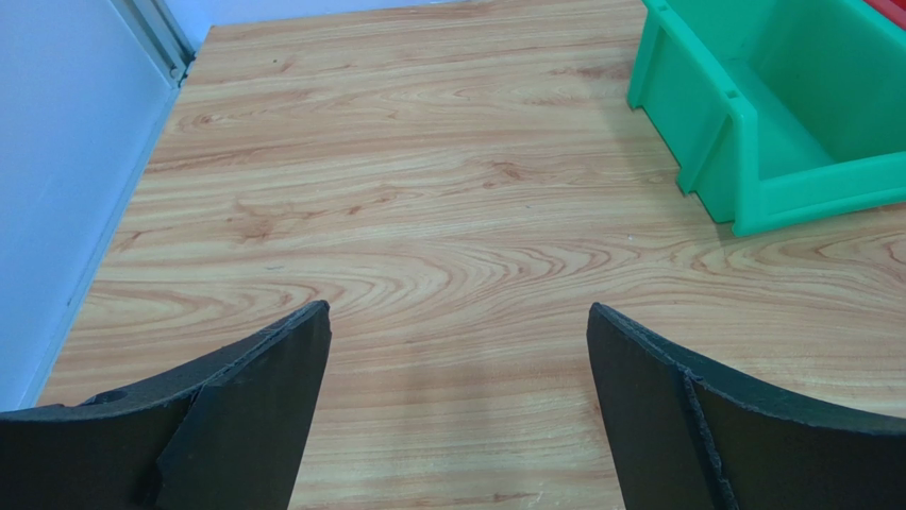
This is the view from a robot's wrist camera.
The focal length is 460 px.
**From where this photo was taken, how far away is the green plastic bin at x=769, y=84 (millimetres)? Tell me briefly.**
Looks like 354 millimetres.

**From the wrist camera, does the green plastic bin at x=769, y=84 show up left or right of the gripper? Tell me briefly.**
Right.

